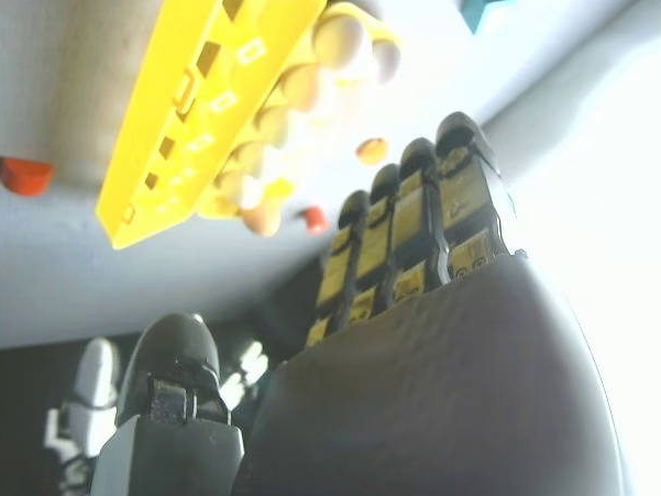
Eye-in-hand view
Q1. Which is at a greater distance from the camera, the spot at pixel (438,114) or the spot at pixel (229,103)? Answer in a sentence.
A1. My answer is the spot at pixel (438,114).

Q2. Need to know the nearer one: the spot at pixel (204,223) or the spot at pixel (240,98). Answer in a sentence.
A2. The spot at pixel (240,98) is nearer.

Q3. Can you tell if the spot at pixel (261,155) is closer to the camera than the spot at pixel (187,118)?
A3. No.

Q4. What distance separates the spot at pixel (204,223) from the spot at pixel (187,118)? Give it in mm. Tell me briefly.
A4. 256 millimeters or so.

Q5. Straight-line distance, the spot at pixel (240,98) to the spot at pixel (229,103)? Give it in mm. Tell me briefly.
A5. Roughly 8 millimeters in a straight line.

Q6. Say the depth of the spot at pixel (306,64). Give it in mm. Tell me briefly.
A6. Roughly 248 millimeters from the viewpoint.

